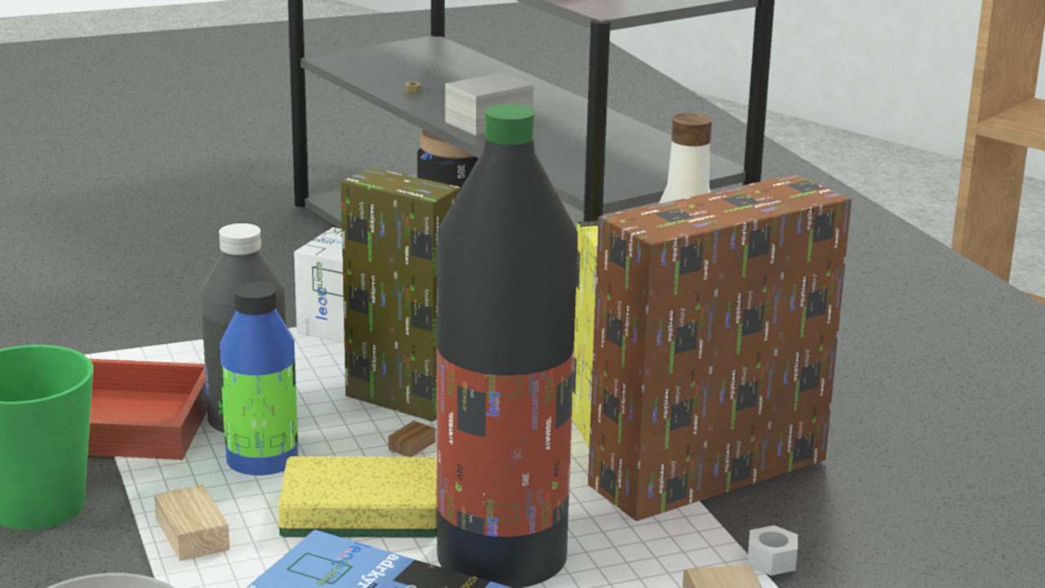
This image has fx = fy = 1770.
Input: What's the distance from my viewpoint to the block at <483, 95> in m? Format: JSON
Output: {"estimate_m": 1.51}
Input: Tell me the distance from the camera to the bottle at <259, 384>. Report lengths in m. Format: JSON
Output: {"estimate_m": 1.25}
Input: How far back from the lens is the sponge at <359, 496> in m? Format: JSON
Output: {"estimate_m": 1.21}
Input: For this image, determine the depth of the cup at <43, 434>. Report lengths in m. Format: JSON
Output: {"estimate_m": 1.18}
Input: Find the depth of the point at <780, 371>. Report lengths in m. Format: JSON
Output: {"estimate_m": 1.26}
